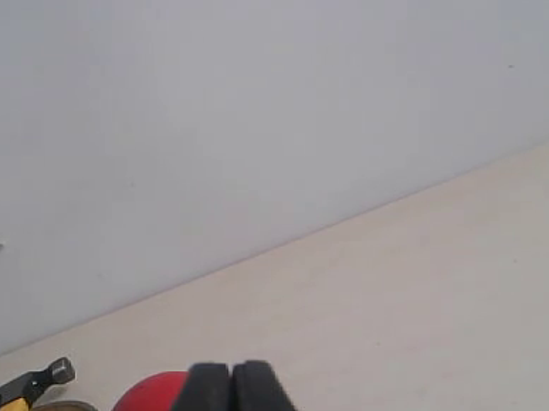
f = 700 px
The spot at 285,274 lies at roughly 666 mm from the camera.
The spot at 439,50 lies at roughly 623 mm from the camera.
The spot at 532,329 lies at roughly 451 mm from the camera.
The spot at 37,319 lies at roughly 793 mm from the camera.
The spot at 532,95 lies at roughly 640 mm from the camera.
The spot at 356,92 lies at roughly 645 mm from the camera.
